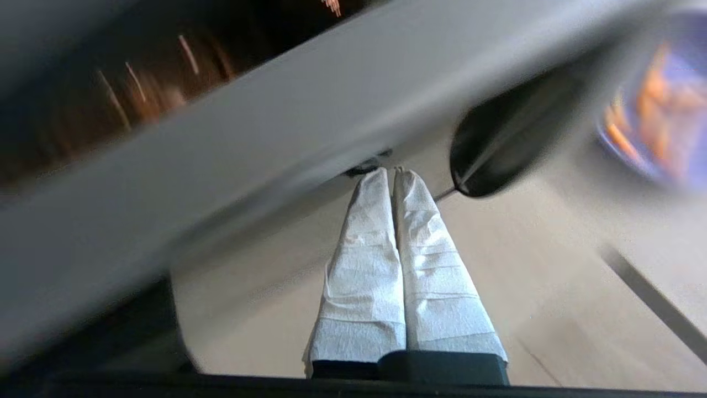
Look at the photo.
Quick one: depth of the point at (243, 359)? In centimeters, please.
It's roughly 30.9 centimeters from the lens.
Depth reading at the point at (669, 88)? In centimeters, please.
36.7 centimeters or so.
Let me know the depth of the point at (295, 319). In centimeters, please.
31.1 centimeters or so.
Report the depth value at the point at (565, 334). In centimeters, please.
Close to 30.6 centimeters.
